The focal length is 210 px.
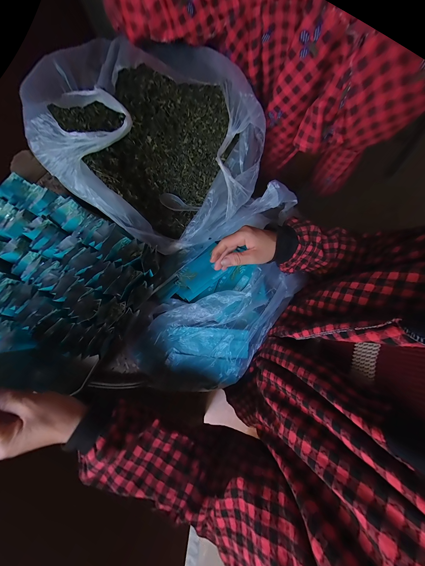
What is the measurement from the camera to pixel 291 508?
198 millimetres

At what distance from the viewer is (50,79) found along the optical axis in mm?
301

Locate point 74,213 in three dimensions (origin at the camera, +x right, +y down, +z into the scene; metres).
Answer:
(-0.249, -0.127, 0.377)

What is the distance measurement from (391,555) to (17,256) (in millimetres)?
555

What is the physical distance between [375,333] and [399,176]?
1.09 meters

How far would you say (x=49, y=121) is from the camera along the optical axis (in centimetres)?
26.1

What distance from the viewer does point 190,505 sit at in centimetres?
26.5

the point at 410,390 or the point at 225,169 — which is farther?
the point at 225,169

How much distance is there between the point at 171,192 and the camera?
45.0 cm

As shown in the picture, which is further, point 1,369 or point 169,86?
point 169,86

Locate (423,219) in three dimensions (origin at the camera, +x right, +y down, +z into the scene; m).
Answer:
(1.126, -0.336, 1.110)

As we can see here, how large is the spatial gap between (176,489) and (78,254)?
0.37 m

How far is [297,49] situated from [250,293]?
367 millimetres

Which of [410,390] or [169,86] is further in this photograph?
[169,86]

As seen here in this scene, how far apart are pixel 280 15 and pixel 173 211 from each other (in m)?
0.32

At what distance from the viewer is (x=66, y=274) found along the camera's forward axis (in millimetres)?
338

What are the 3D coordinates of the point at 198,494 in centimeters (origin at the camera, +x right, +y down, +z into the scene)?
(-1.8, 27.7, 27.2)

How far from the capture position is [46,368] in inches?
12.53

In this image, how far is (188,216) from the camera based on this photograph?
1.446 feet

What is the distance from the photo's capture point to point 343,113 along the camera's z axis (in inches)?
12.25

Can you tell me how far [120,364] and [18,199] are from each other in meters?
0.37

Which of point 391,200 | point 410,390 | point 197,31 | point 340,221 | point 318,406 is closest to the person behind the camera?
point 410,390

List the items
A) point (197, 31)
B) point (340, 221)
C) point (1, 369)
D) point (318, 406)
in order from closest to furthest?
point (318, 406)
point (1, 369)
point (197, 31)
point (340, 221)
